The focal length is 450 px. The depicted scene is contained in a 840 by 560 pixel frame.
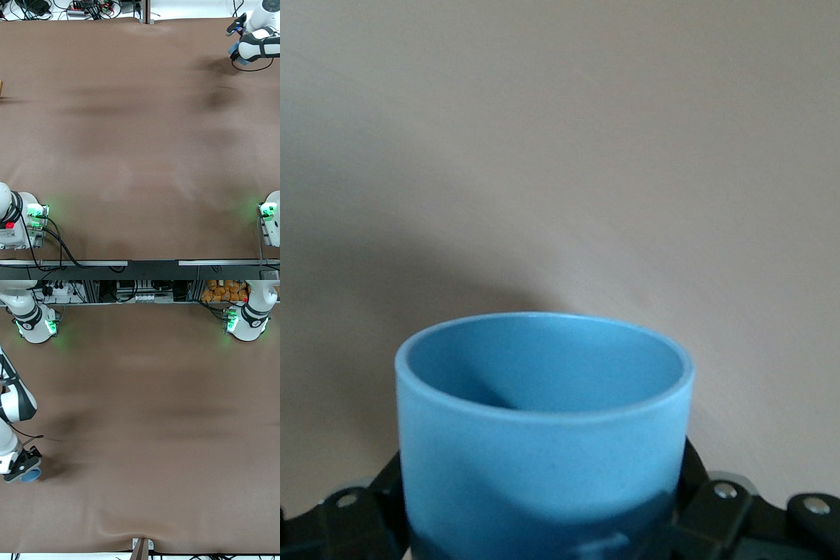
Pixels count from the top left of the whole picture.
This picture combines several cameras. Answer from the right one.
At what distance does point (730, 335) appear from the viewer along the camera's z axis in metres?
0.235

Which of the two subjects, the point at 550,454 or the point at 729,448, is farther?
the point at 729,448

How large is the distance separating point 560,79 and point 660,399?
0.596 feet

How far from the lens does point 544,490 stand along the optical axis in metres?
0.092

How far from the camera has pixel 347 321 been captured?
212mm

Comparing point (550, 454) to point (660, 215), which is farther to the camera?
point (660, 215)

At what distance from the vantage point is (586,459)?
0.092 m

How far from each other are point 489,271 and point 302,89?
0.120 m

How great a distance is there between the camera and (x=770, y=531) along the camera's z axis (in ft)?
0.329

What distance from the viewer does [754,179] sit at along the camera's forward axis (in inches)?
9.38

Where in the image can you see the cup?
[544, 426]

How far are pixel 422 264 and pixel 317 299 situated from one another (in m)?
0.049

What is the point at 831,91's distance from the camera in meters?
0.245

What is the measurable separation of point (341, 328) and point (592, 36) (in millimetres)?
189

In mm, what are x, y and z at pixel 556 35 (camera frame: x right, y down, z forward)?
(-2, -124, 227)

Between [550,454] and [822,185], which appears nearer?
[550,454]

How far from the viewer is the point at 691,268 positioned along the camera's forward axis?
0.765 ft

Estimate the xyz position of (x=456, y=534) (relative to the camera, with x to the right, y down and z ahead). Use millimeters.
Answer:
(-23, 56, 99)
